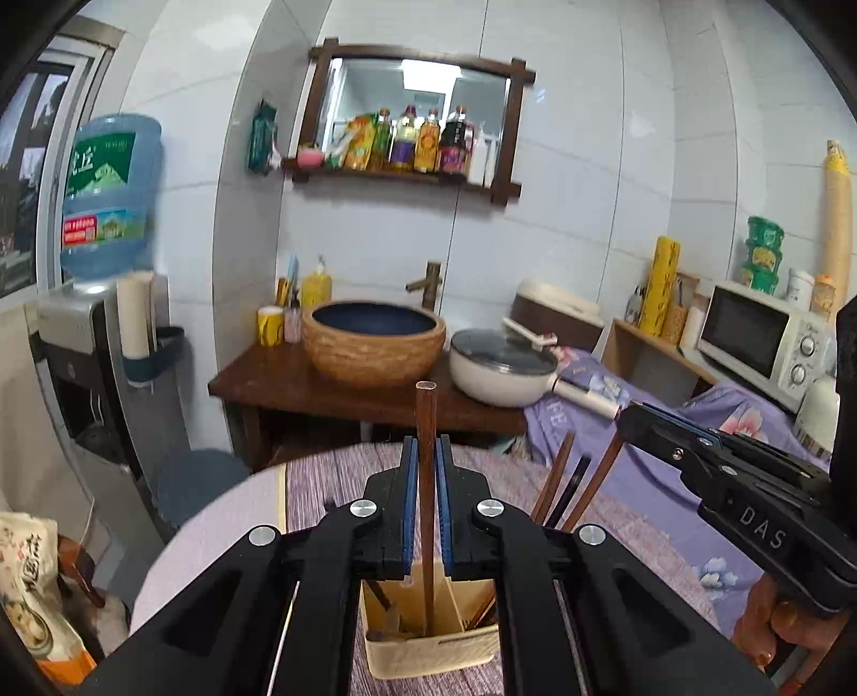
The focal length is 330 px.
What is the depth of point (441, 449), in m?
0.111
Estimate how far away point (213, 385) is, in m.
0.682
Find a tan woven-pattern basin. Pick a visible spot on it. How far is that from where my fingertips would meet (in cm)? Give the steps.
Where the fingertips would meet: pixel (427, 445), depth ~ 13.1 cm
Tan woven-pattern basin: pixel (374, 347), depth ~ 70.2 cm
Ahead = object depth - fingertip depth = 70.2 - 13.1 = 57.1 cm
Right of the fingertips ~ -11.6 cm
Down from the fingertips ~ -6.2 cm
Total distance = sqrt(ahead**2 + right**2 + down**2) = sqrt(57.1**2 + (-11.6)**2 + (-6.2)**2) = 58.6 cm
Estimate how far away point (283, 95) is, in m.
0.687
